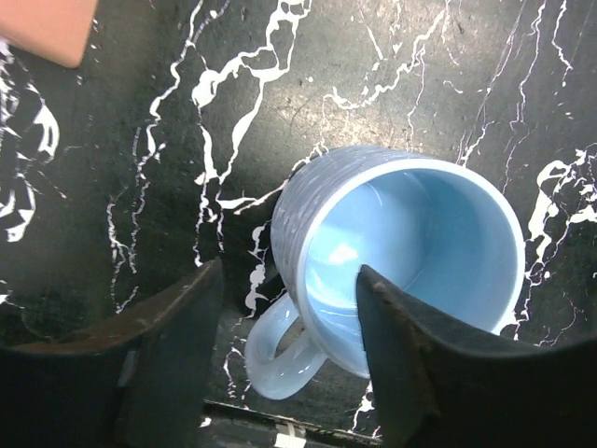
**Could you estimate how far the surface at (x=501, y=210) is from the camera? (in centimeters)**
Maybe 13.8 cm.

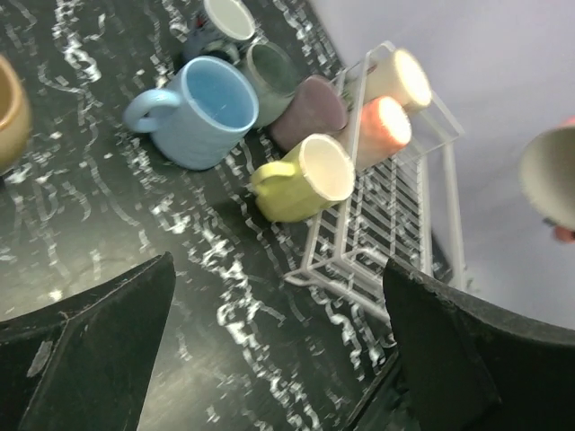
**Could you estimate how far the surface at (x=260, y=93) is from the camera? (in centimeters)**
Maybe 42.9 cm.

